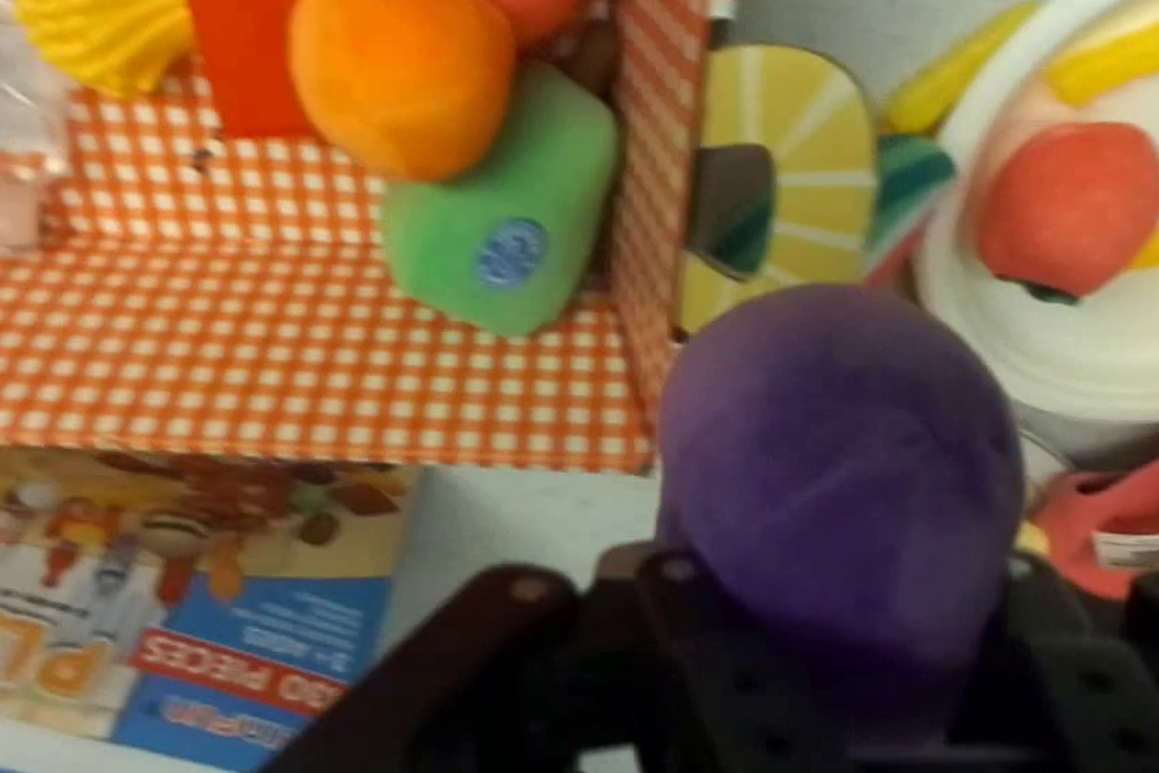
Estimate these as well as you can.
**Moving the purple plushie near column 844, row 478 and the orange plushie near column 403, row 44 only sideways so that one eclipses the other as seen from the camera, which gets eclipsed, the orange plushie near column 403, row 44 or the purple plushie near column 844, row 478?**
The orange plushie

**For an observer opposite the camera and looking at it, does the purple plushie near column 844, row 478 appear to the right of the orange plushie near column 403, row 44?**
No

**Taking image rows numbered from the top, is the row of the purple plushie near column 844, row 478 minus the row of the orange plushie near column 403, row 44 positive or negative?**
Positive

**If the camera may only move in a straight line, which of the purple plushie near column 844, row 478 or the orange plushie near column 403, row 44 is the shorter trip to bump?**
The purple plushie

**If the photo is flipped horizontally, on which side of the purple plushie near column 844, row 478 would the orange plushie near column 403, row 44 appear: right or left?**
Right

